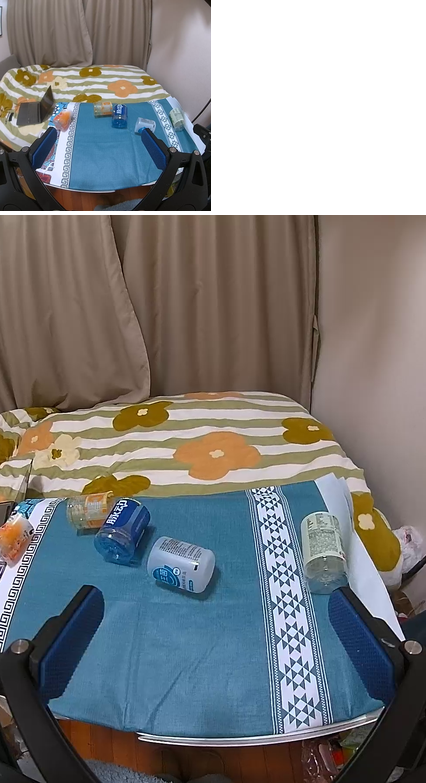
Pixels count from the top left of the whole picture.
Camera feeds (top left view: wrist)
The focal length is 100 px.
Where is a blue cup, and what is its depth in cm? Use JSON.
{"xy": [120, 117], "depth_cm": 37.1}
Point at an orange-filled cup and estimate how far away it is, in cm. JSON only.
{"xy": [63, 119], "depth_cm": 37.0}
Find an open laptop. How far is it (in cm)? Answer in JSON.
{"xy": [35, 112], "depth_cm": 70.2}
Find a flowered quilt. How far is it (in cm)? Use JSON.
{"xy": [100, 84], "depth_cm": 98.9}
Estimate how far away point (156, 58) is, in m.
1.174
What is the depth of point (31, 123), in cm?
59.7
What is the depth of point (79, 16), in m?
0.895
